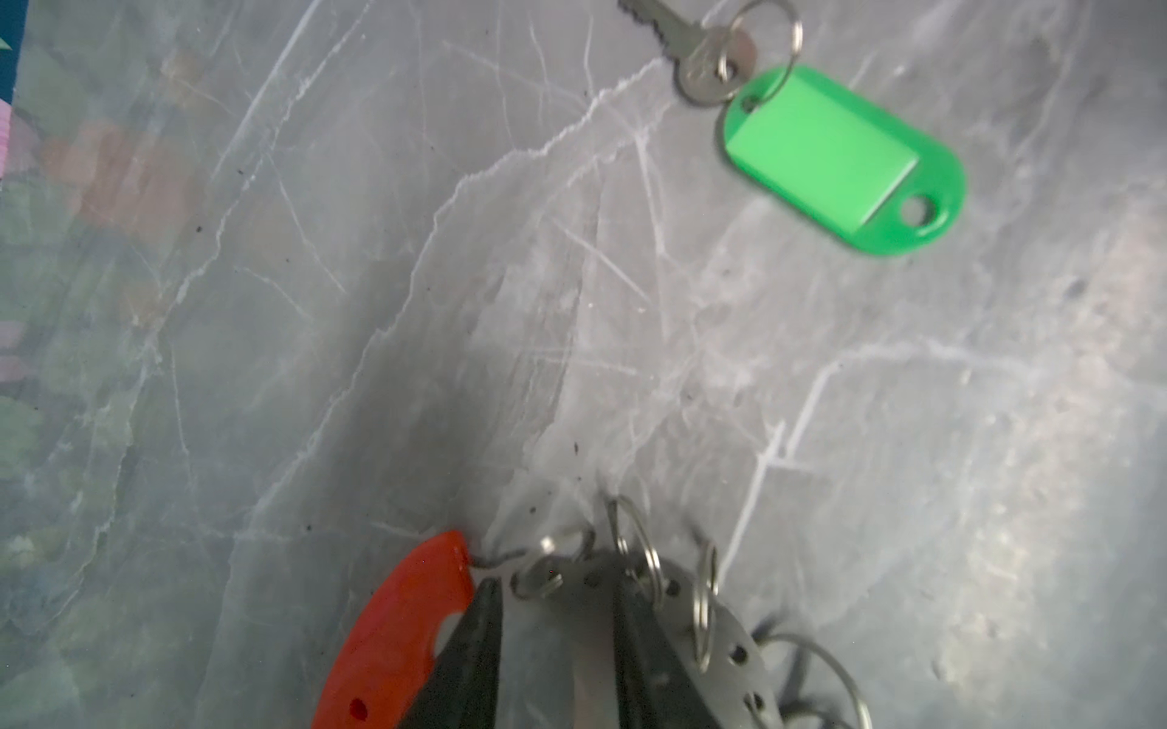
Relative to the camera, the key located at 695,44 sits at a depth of 9.4 cm.
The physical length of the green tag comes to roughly 4.9 cm.
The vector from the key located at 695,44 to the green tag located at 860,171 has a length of 4.6 cm.
